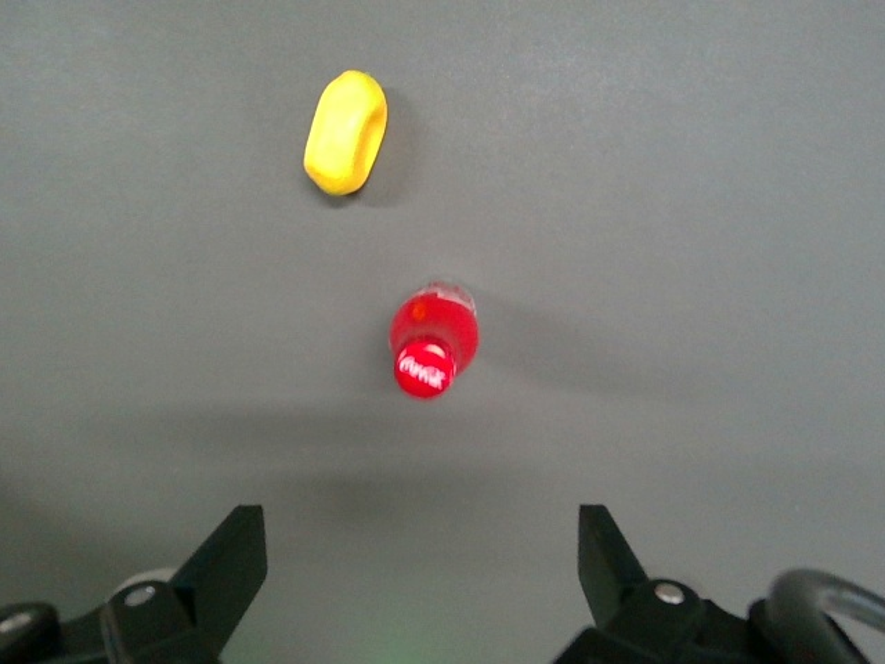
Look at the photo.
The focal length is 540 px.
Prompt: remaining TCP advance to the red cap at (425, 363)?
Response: 8cm in the pointing direction.

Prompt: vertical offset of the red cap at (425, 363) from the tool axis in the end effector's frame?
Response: Move 3cm up.

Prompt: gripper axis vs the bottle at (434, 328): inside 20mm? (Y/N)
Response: N.

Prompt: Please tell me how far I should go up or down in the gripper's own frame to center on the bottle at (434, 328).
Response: You'd move 4cm up.

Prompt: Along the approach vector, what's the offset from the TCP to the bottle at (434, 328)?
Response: 11cm.

